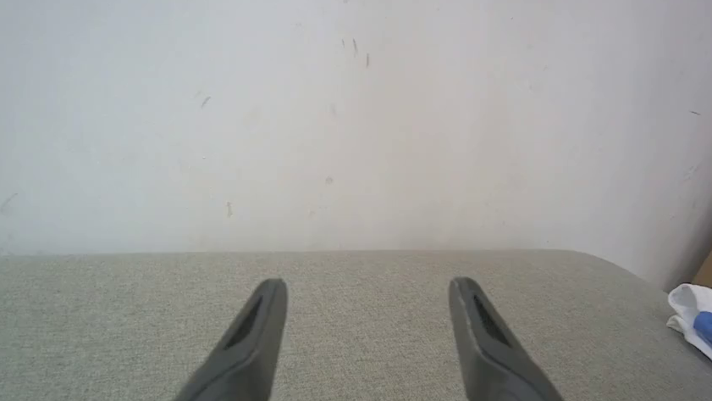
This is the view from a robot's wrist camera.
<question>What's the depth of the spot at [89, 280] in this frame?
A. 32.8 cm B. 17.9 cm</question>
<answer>A.</answer>
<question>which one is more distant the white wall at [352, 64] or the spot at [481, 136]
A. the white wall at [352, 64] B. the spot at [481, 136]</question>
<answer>B.</answer>
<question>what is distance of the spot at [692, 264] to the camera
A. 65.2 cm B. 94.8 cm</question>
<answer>B.</answer>
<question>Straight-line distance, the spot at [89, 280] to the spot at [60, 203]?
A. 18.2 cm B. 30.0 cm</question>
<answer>A.</answer>
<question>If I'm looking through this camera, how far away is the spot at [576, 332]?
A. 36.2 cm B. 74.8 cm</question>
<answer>A.</answer>
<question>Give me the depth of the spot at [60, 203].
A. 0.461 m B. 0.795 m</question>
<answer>A.</answer>
